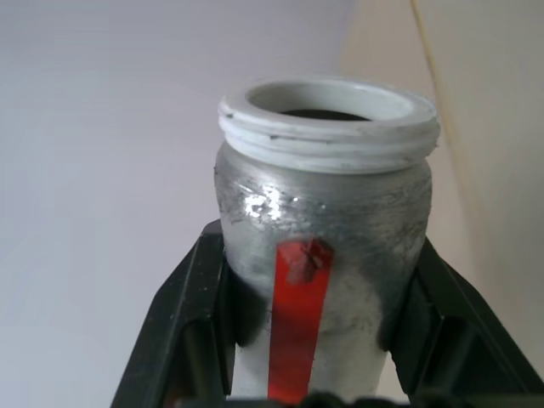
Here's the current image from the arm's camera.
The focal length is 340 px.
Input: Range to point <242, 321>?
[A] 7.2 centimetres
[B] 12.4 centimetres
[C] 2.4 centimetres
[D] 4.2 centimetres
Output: A
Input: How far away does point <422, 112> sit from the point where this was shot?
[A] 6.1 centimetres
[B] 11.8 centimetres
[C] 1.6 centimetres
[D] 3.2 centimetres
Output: A
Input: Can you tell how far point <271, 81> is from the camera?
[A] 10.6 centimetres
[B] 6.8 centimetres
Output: B
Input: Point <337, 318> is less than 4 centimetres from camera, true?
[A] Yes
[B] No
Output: B
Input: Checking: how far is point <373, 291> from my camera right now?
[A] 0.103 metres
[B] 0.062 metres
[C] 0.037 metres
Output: B
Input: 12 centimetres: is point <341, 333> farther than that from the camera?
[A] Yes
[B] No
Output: B
